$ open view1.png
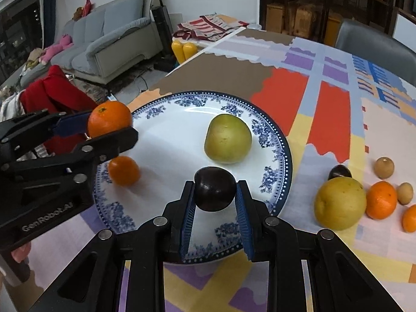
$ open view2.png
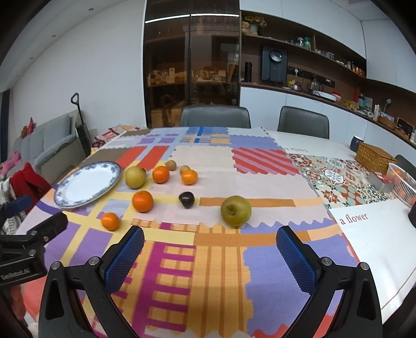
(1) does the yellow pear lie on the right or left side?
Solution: left
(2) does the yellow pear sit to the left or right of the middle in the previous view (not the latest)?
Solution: right
